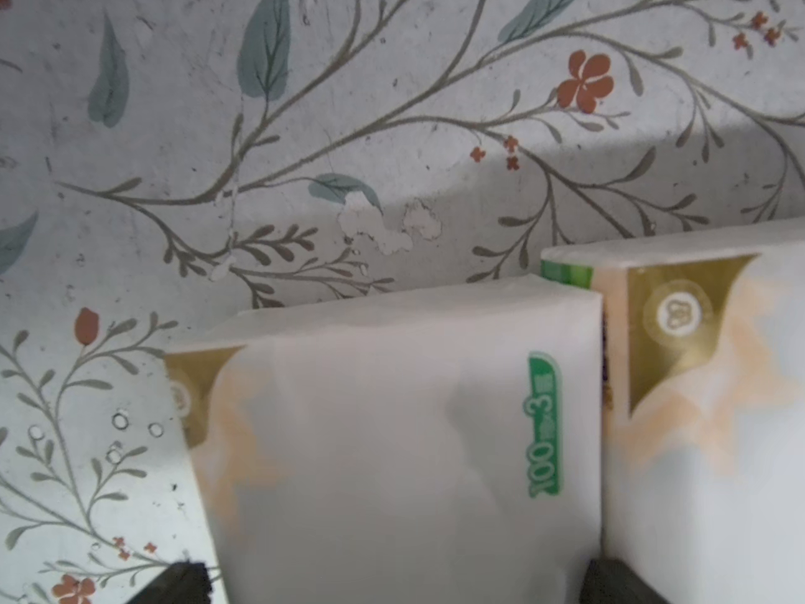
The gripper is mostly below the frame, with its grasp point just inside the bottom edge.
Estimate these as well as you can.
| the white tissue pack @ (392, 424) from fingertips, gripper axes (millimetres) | left by 3, then up by 40, then forward by 3 |
